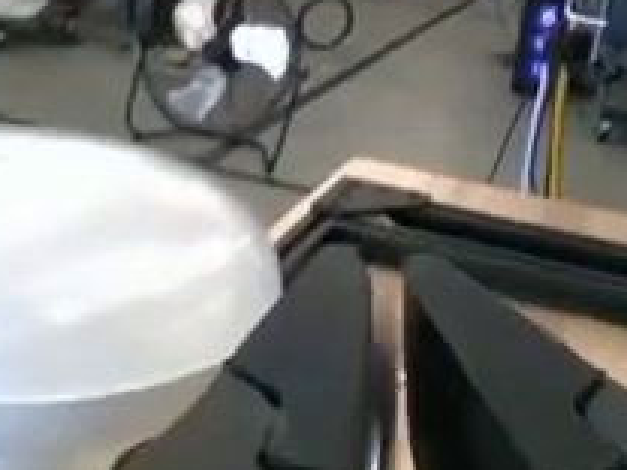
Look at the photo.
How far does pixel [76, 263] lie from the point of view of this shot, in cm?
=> About 15.4 cm.
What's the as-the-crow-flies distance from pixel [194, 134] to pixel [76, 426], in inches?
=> About 119.5 in.
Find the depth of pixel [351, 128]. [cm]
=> About 331.8 cm.
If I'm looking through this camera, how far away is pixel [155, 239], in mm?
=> About 166 mm.
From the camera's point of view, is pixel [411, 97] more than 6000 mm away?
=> No.
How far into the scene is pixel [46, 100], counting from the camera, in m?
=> About 3.327 m.
